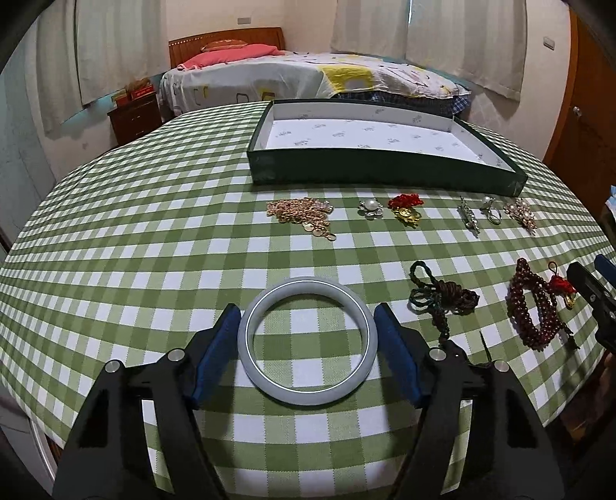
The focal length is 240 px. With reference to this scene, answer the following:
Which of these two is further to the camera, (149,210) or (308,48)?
(308,48)

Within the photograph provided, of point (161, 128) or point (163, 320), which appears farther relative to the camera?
point (161, 128)

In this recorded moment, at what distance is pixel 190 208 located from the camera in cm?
19.0

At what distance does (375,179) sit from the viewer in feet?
0.680

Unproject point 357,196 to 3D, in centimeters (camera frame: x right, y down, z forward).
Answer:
(4.2, -4.4, 19.8)

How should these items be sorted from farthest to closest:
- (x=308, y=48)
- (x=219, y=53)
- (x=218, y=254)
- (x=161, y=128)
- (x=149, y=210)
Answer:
(x=308, y=48), (x=219, y=53), (x=161, y=128), (x=149, y=210), (x=218, y=254)

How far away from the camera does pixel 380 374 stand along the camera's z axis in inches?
4.02

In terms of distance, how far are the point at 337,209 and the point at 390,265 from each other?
0.066 metres

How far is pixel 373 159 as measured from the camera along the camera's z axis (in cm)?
18.9

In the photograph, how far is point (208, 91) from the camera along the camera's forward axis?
0.934 meters

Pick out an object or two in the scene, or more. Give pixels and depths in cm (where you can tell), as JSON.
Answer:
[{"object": "table", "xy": [115, 238], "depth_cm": 16.6}, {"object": "shallow green tray", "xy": [384, 174], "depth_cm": 20.2}, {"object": "dark cord", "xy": [442, 296]}, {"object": "pale bangle", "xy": [265, 378]}]

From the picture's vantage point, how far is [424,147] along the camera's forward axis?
0.282 metres

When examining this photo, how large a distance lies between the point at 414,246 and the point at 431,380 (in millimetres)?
114

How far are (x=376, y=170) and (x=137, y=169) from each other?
311mm

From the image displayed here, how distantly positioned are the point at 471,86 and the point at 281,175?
6.042 feet

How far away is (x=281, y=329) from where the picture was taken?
0.120m

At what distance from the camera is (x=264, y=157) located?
18.6cm

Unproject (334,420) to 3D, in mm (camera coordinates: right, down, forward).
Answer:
(12, 79, 87)
